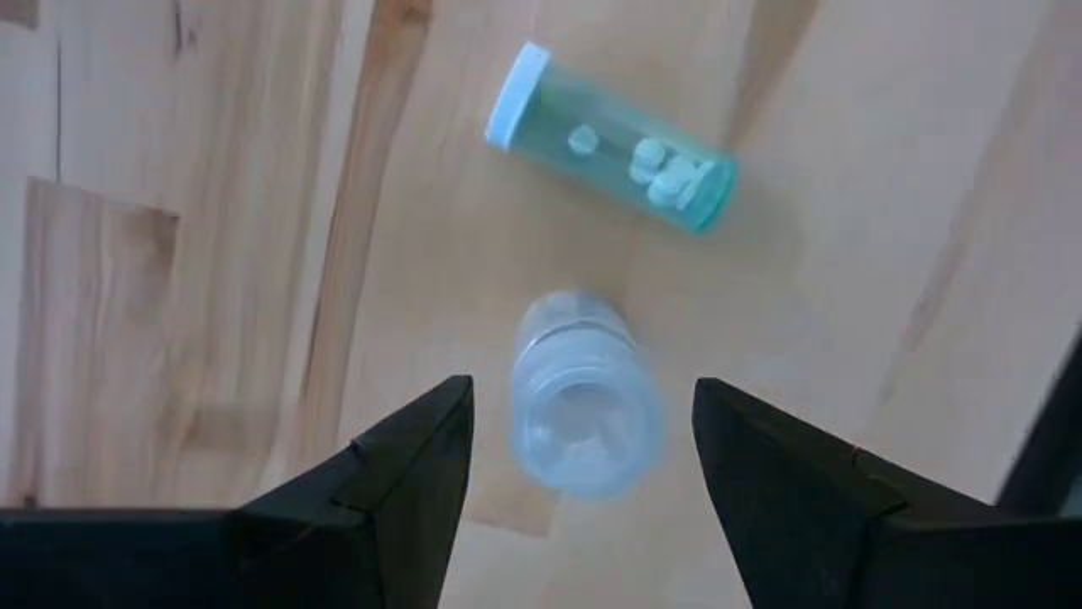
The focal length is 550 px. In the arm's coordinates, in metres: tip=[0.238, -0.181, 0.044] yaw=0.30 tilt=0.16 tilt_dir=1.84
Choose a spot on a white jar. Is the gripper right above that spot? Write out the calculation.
White jar: at (587, 430)
Where the gripper would land: (594, 401)
Error right in the image ≈ -0.001 m
Error up in the image ≈ -0.007 m
Image right, in the arm's axes = (cos(yaw), sin(yaw)) = (cos(0.30), sin(0.30)) = (0.955, 0.296)
Image up, in the arm's axes = (-sin(yaw), cos(yaw)) = (-0.296, 0.955)
Move = error right × image right + error up × image up = -0.001 × (0.955, 0.296) + (-0.007) × (-0.296, 0.955) = (0.001, -0.007) m
New position = tip + move = (0.238, -0.181) + (0.001, -0.007) = (0.239, -0.188) m
Length of the move = √(0.001² + (-0.007)²) = 0.007 m
Lined up (within 0.02 m)? 0.007 < 0.02, so yes
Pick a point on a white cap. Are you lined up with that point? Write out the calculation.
White cap: at (531, 61)
Where the gripper would land: (594, 401)
Error right in the image ≈ -0.013 m
Error up in the image ≈ 0.072 m
Image right, in the arm's axes = (cos(yaw), sin(yaw)) = (cos(0.30), sin(0.30)) = (0.955, 0.296)
Image up, in the arm's axes = (-sin(yaw), cos(yaw)) = (-0.296, 0.955)
Move = error right × image right + error up × image up = -0.013 × (0.955, 0.296) + 0.072 × (-0.296, 0.955) = (-0.034, 0.065) m
New position = tip + move = (0.238, -0.181) + (-0.034, 0.065) = (0.204, -0.116) m
Length of the move = √((-0.034)² + 0.065²) = 0.073 m
Lined up (within 0.02 m)? 0.073 ≥ 0.02, so no
